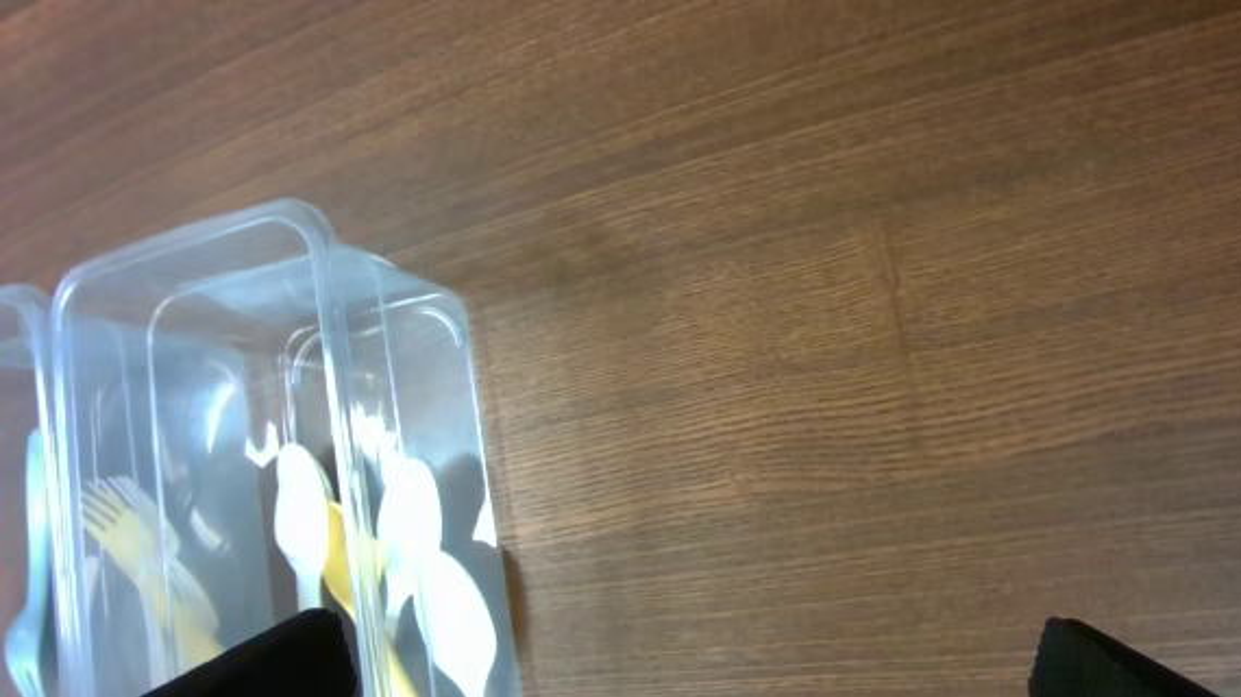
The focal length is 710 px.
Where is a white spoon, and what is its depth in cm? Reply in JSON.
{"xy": [408, 512], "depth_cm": 33.2}
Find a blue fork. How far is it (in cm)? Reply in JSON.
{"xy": [35, 600], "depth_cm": 39.7}
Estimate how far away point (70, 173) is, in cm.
41.1
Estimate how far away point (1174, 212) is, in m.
0.253
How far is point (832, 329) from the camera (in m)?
0.284
